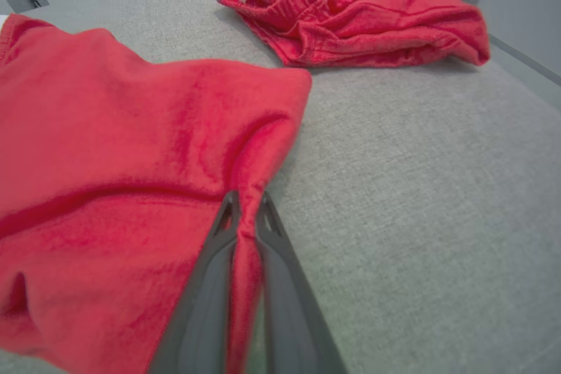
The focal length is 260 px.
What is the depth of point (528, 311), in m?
0.093
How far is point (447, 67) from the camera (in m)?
0.169
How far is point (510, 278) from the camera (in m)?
0.099
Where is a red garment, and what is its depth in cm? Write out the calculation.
Location: (333, 32)
Opposite edges: (255, 33), (486, 33)
Apparent size = 486 - 255 = 231 px
Actual size ≈ 15.1 cm
Distance from the camera = focal length × actual size / apparent size = 260 × 15.1 / 231 = 17.0 cm
